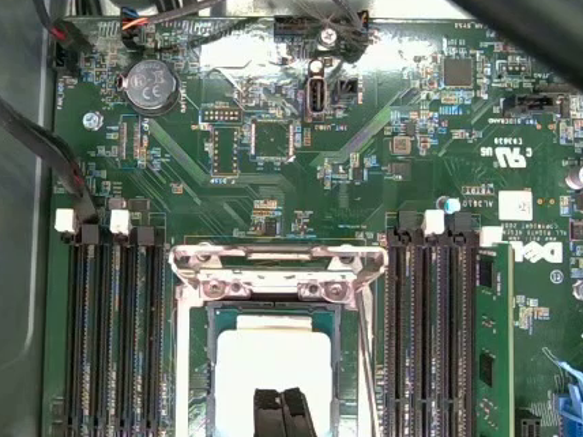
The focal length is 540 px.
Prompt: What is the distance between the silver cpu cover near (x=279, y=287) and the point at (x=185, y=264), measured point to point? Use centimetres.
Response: I get 3.6 cm.

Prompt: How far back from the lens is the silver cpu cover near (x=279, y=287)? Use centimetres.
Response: Roughly 20.0 cm.

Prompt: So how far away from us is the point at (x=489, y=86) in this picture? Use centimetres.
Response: That's 21.4 cm.

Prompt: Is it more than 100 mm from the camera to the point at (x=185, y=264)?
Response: Yes

